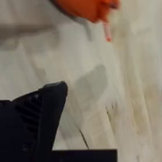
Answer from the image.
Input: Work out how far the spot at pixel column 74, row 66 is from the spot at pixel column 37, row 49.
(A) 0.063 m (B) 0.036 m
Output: (A) 0.063 m
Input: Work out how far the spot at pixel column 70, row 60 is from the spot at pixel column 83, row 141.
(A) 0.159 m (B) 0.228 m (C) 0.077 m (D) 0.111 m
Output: (A) 0.159 m
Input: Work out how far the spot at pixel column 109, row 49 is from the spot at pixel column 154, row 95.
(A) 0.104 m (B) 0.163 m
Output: (B) 0.163 m
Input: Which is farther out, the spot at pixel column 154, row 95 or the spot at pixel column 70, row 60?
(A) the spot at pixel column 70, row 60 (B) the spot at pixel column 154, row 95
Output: (B) the spot at pixel column 154, row 95
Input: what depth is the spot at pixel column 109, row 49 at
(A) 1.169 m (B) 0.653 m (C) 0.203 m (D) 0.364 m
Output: (D) 0.364 m
